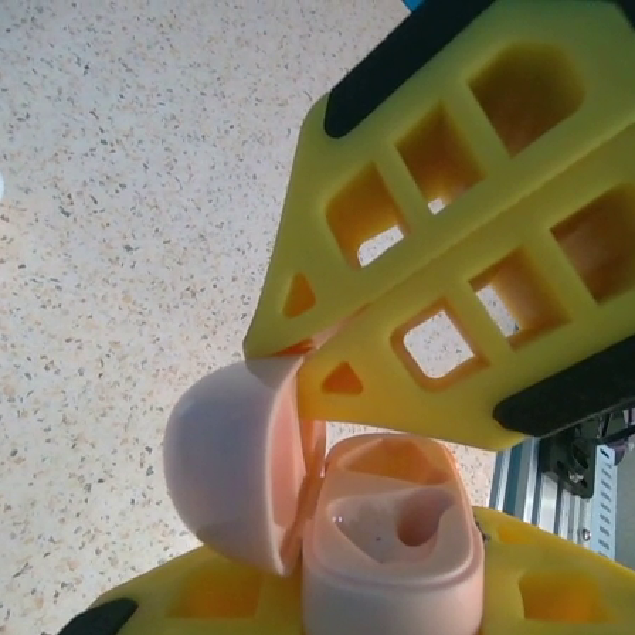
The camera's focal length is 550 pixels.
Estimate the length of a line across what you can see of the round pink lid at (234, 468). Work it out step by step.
True span ~ 2.3 cm
Edge pixels: (234, 363), (234, 557)
Apparent span = 557 - 363 = 194 px
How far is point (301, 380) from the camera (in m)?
0.076
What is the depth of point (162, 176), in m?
0.299
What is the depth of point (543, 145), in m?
0.059
